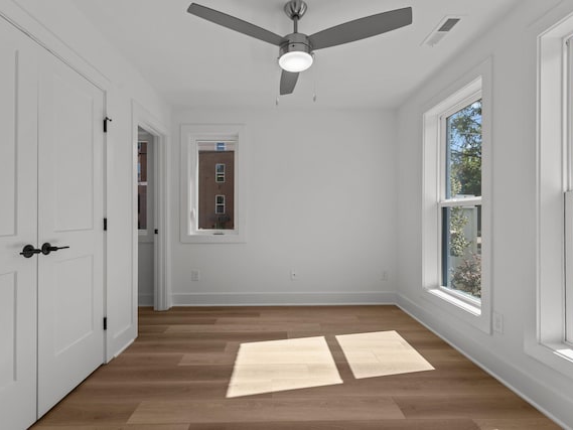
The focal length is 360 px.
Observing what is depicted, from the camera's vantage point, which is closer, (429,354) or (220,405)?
(220,405)

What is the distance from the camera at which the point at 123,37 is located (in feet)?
8.29

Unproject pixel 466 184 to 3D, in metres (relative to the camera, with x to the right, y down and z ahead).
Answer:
(1.53, -0.26, 3.08)

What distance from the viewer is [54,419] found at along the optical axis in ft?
6.12

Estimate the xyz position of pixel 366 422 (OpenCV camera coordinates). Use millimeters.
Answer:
(411, 1076, 1867)

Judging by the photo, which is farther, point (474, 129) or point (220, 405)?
point (474, 129)

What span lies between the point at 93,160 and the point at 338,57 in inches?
79.2

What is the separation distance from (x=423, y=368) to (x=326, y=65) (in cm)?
248

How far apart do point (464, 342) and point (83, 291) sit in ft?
9.09

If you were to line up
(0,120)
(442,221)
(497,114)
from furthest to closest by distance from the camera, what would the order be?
(442,221) → (497,114) → (0,120)

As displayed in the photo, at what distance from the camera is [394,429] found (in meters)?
1.81

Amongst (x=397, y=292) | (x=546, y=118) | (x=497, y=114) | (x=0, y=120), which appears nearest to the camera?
(x=0, y=120)

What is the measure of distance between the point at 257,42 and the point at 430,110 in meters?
1.78

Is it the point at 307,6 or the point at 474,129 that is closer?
the point at 307,6

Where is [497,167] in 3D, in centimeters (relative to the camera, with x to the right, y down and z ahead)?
(140, -31, 241)

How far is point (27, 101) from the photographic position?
5.75ft

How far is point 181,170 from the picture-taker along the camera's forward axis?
4204 mm

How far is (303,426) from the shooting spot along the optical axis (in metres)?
1.82

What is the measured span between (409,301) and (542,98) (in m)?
2.50

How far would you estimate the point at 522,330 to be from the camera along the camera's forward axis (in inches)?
84.9

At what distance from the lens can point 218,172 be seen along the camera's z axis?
4.41 metres

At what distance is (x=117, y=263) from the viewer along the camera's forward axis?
276 centimetres

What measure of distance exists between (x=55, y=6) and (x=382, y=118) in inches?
134
